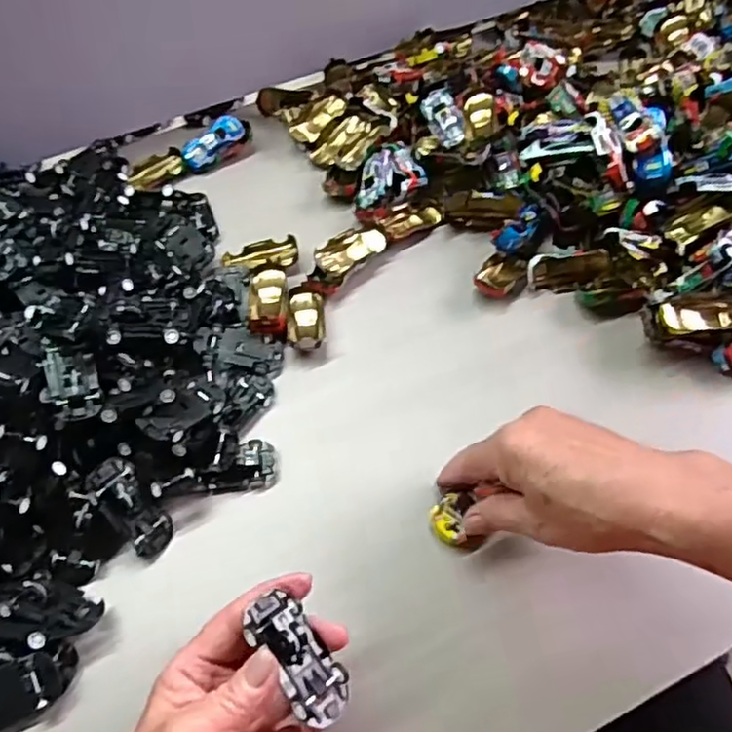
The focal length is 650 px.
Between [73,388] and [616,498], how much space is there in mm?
315

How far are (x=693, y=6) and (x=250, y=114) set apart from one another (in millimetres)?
441

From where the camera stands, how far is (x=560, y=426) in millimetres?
355

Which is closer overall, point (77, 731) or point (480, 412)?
point (77, 731)

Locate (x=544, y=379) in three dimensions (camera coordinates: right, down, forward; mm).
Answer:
(124, 9, 460)

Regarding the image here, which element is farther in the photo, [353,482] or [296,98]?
[296,98]

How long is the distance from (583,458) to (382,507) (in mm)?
144

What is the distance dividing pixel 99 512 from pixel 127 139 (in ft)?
1.257

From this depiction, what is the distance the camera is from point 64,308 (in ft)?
1.347

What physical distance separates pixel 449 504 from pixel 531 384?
110 millimetres

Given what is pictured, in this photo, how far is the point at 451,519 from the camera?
15.82 inches

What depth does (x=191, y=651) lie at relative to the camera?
0.321m

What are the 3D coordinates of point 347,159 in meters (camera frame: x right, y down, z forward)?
(-0.017, -0.187, 0.578)

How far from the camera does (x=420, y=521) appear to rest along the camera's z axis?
416mm

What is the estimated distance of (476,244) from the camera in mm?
537

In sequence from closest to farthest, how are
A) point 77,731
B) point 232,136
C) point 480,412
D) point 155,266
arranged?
1. point 77,731
2. point 480,412
3. point 155,266
4. point 232,136

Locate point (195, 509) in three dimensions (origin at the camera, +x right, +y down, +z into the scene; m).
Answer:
(-0.112, 0.094, 0.420)

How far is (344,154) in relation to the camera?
58.6cm

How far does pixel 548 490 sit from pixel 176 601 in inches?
9.30

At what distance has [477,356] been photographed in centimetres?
47.5

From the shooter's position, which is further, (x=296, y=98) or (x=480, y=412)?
(x=296, y=98)

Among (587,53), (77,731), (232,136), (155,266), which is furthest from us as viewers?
(587,53)

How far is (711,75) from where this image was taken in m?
0.561
